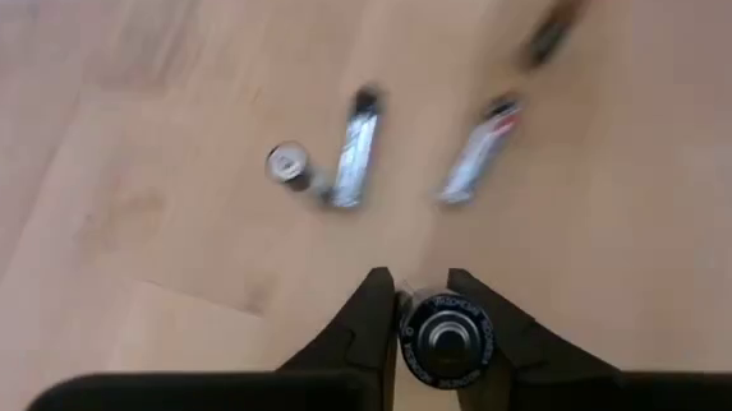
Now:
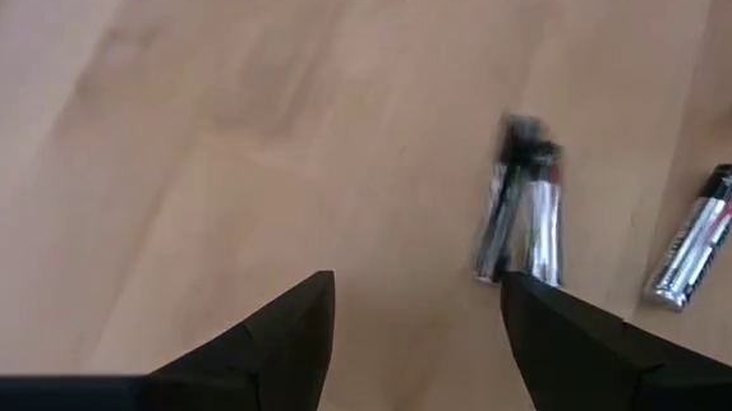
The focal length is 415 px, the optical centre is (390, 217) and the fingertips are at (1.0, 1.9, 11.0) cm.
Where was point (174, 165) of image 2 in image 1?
[64, 119]
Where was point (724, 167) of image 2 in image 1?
[499, 97]
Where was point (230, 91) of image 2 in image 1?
[110, 55]
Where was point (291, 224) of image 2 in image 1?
[166, 162]
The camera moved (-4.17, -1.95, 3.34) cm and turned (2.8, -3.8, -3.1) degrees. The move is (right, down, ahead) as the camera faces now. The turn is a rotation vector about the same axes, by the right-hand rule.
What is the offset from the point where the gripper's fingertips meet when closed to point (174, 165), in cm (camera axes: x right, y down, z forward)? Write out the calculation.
Match in image 1: (64, 119)
Lens distortion: small
Without the rotation = (64, 119) rotated by (-2.8, 3.8, 3.1) degrees = (114, 129)
Disparity in x = 114 - 174 = -60 px
Pixels from centre = 114 - 390 = -276 px
Depth = (focal length * move right - pixels from centre * move ahead) / disparity = (415 * (-4.17) - (-276) * 3.34) / (-60) = (-1730.55 - (-921.84)) / (-60) = -808.71 / (-60) = 13.5 cm
Right of the camera = (x - centre x) * depth / focal length = (174 - 390) * 13.5 / 415 = -7.0 cm
Down from the camera = (y - centre y) * depth / focal length = (165 - 217) * 13.5 / 415 = -1.7 cm
From the fingertips = (right, down, depth) - fingertips = (-7.0, -1.7, 13.5) - (1.0, 1.9, 11.0) = (-8.0, -3.6, 2.5) cm
Between the fingers? no
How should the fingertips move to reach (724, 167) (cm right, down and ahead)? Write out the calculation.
Match in image 1: (499, 97)
Lens distortion: small
Without the rotation = (499, 97) rotated by (-2.8, 3.8, 3.1) degrees = (533, 123)
Disparity in x = 533 - 724 = -191 px
Pixels from centre = 533 - 390 = 143 px
Depth = (focal length * move right - pixels from centre * move ahead) / disparity = (415 * (-4.17) - 143 * 3.34) / (-191) = (-1730.55 - 477.62) / (-191) = -2208.17 / (-191) = 11.6 cm
Right of the camera ≈ 9.5 cm
Down from the camera ≈ -1.4 cm
From the fingertips = (right, down, depth) - fingertips = (9.5, -1.4, 11.6) - (1.0, 1.9, 11.0) = (8.5, -3.3, 0.6) cm
Between the fingers? no
